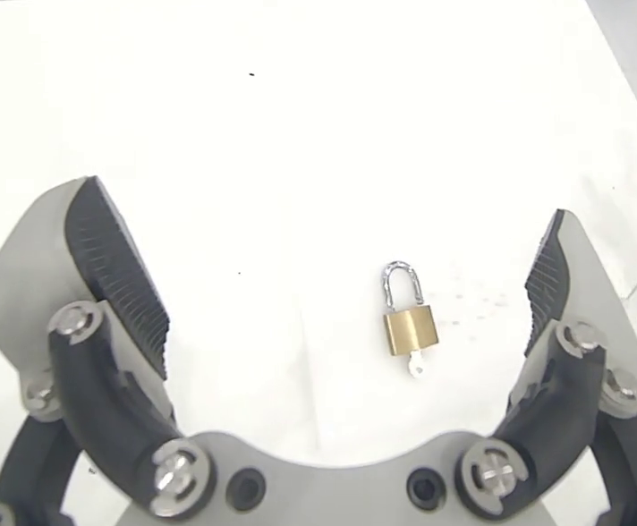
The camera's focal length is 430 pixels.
the surface at (95, 305) depth (from camera) (meters) = 0.088
depth reading for the surface at (9, 520) (meters) = 0.074
the surface at (204, 55) camera range (meters) = 0.343
less depth (the surface at (557, 307) vs the surface at (286, 309)) = surface at (557, 307)
straight-line distance the surface at (286, 309) to the surface at (9, 520) (meters) = 0.267
